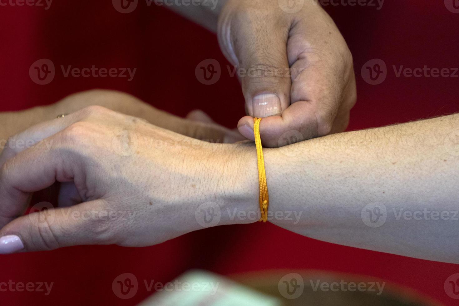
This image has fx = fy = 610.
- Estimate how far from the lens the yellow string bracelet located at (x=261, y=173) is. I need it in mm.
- 419 millimetres
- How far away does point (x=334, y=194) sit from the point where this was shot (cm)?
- 41.3 centimetres
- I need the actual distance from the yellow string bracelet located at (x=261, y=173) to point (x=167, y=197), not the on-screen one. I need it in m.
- 0.068 metres
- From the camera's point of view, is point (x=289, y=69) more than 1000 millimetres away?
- No
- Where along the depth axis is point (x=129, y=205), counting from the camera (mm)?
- 419 millimetres
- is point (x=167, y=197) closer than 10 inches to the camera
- No
